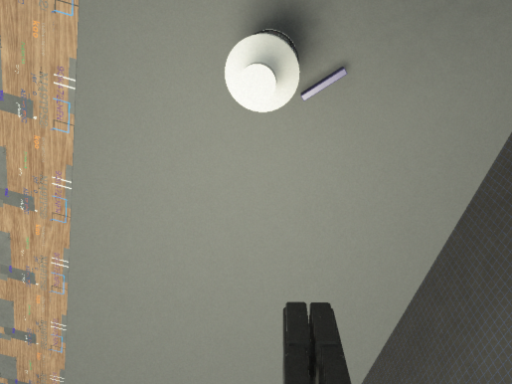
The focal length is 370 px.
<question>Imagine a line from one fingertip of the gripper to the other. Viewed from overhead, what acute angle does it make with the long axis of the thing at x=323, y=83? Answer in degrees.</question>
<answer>~33°</answer>
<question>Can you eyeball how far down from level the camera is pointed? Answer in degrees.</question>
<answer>~64°</answer>
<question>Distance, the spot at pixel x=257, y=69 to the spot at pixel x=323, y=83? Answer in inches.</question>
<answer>~6 inches</answer>
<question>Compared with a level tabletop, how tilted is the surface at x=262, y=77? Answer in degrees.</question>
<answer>~0°</answer>
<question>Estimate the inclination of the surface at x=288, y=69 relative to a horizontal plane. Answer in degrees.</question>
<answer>~56°</answer>
